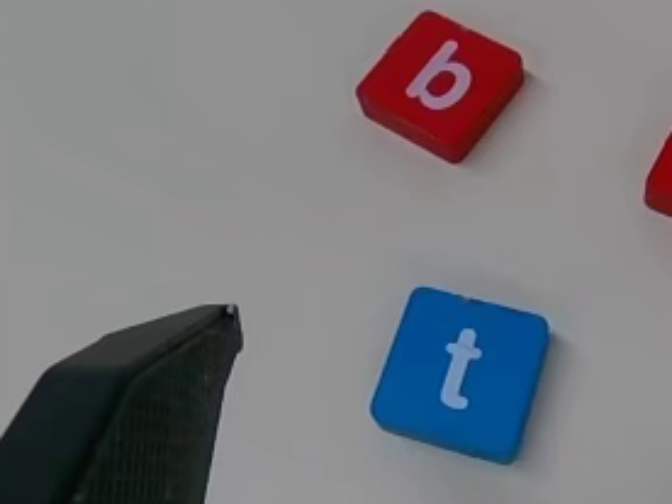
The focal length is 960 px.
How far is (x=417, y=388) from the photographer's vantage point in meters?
0.192

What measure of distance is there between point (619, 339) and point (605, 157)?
0.044 m

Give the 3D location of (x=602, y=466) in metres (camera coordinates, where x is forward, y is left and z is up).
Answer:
(0.181, -0.052, -0.042)

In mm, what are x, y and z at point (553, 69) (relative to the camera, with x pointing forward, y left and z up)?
(224, -52, 44)

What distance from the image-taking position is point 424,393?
0.627ft

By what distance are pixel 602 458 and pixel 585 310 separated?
32 mm

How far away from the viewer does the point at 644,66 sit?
0.217m

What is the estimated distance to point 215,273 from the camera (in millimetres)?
223

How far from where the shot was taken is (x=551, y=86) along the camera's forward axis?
222 mm

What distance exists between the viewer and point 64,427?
73 mm

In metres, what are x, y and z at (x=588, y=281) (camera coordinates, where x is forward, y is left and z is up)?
(0.199, -0.054, -0.006)

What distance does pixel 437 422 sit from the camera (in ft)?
0.617

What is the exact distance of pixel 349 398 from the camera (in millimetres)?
201

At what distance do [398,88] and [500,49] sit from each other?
0.026 meters

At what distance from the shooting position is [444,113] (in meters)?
0.219
